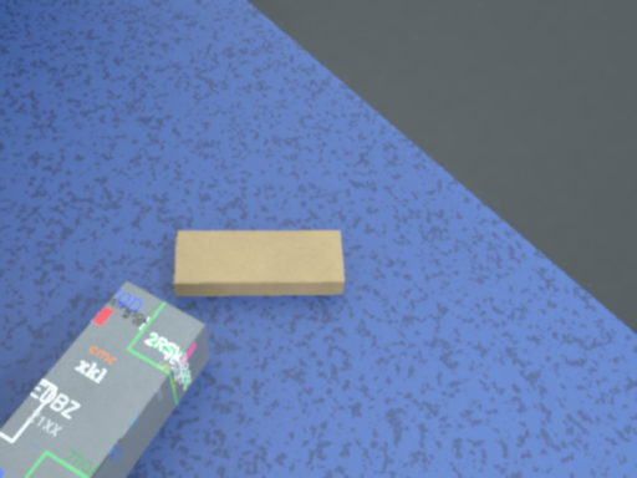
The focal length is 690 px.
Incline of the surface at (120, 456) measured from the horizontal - 90°
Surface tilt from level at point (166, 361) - 1°
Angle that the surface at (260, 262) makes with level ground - 0°
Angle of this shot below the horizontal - 56°
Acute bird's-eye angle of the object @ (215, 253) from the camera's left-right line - 3°
